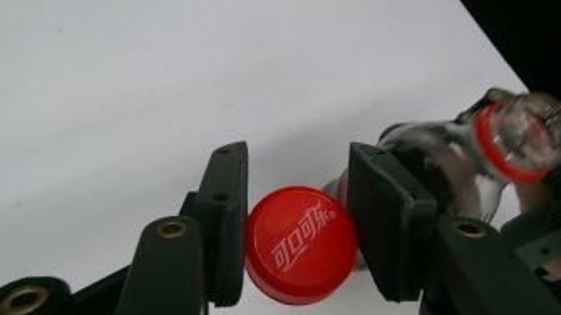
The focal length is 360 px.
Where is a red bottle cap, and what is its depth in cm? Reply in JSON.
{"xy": [300, 243], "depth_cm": 9.6}
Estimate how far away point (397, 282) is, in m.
0.084
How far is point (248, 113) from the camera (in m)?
0.311
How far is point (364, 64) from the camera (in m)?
0.380
